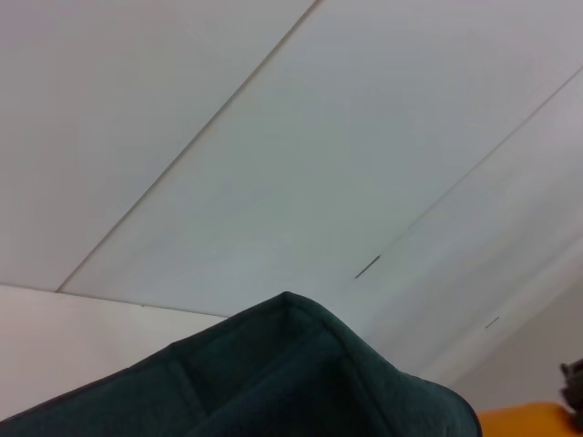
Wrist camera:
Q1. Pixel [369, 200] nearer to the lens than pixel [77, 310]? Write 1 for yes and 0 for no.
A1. 0

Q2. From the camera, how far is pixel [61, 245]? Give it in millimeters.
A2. 399 millimetres.

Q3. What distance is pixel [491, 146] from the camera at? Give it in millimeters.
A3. 634 millimetres.

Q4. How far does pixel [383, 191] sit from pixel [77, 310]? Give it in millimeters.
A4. 318 millimetres.

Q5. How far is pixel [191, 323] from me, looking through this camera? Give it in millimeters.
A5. 557 millimetres.

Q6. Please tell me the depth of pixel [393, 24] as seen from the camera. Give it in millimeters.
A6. 408 millimetres.

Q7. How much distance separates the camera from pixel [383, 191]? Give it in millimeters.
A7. 582 millimetres.

